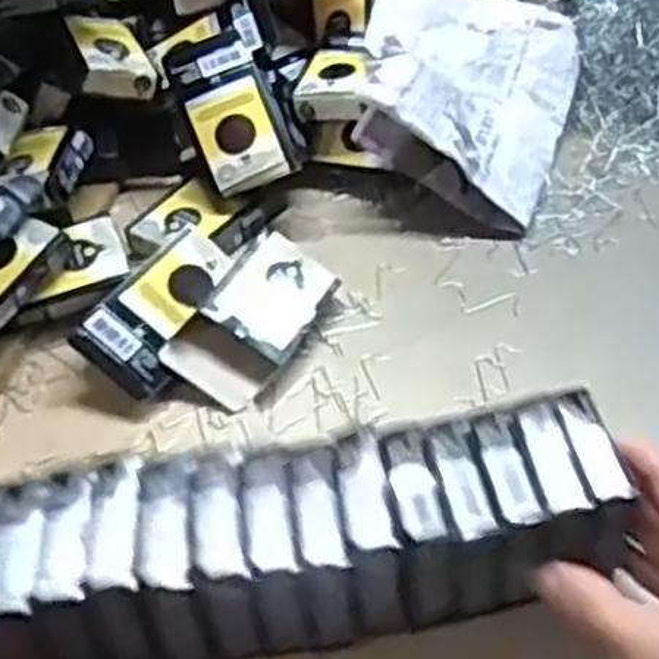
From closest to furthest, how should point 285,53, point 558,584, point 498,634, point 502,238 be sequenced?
1. point 558,584
2. point 498,634
3. point 502,238
4. point 285,53

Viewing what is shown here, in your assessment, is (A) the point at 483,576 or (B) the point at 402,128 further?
(B) the point at 402,128

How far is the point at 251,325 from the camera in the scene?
0.542 metres

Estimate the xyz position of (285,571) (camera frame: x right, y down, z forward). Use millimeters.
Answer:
(-16, 91, 386)

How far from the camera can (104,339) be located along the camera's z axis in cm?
54.0

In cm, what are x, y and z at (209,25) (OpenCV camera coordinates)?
(-8.2, -20.6, 65.6)

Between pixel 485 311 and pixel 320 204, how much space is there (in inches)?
5.77

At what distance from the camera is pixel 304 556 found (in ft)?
1.270

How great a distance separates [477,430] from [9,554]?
0.187m

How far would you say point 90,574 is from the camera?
0.371m

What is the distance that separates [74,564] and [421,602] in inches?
5.36

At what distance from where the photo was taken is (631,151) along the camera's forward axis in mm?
659

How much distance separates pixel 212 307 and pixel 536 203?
225mm

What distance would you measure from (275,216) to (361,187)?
2.59 inches

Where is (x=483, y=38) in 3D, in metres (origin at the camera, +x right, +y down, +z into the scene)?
(0.111, -0.211, 0.685)

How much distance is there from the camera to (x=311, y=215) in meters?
0.646

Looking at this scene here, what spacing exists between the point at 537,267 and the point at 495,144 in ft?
0.301

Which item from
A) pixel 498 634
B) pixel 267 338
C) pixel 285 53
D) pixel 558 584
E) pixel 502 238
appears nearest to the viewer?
pixel 558 584

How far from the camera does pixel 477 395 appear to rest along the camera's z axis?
0.534m

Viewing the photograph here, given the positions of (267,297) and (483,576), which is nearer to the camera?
(483,576)

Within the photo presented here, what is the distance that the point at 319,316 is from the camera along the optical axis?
57.8 cm

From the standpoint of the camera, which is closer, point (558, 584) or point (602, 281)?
point (558, 584)

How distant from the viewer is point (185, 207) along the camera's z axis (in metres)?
0.622
